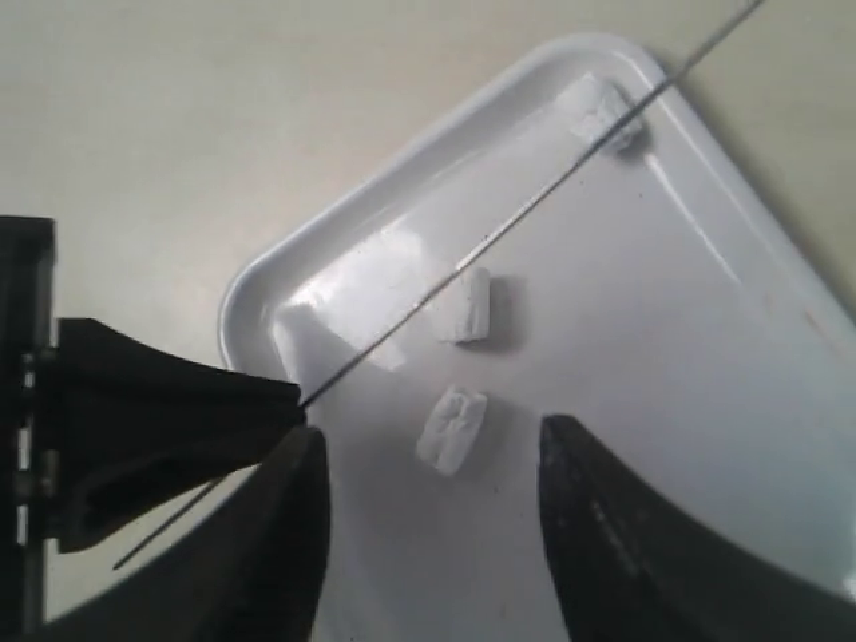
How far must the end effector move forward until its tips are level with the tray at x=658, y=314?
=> 9.8 cm
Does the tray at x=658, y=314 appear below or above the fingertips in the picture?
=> above
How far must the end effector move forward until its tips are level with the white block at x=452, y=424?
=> 10.6 cm
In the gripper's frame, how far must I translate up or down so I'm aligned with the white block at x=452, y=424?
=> down by 5.4 cm
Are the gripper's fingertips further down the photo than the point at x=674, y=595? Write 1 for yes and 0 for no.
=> 0
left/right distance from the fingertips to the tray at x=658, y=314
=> right by 7.5 cm
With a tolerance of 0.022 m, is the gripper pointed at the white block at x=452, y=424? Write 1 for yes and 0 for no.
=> 0
